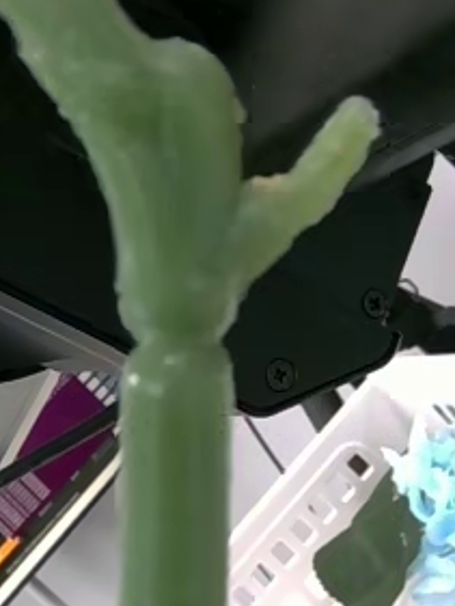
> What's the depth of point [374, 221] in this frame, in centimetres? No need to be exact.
12 centimetres
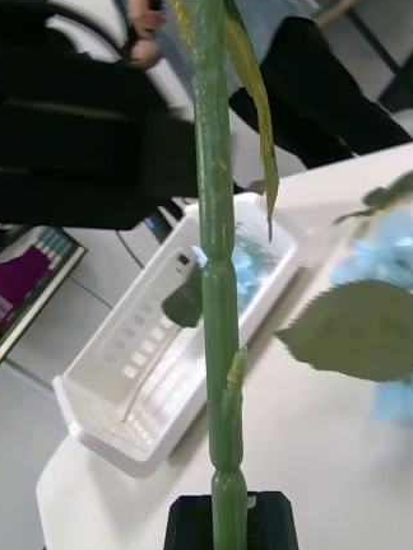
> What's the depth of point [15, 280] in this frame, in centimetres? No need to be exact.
205 centimetres
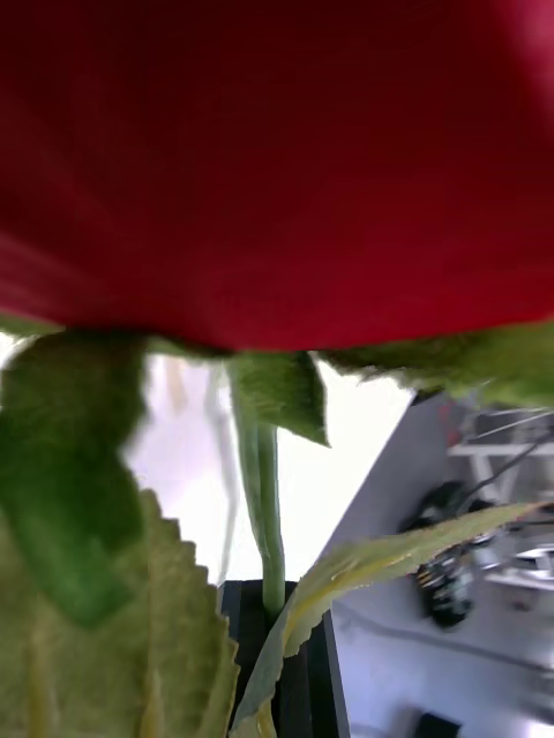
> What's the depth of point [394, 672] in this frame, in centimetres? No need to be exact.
202 centimetres
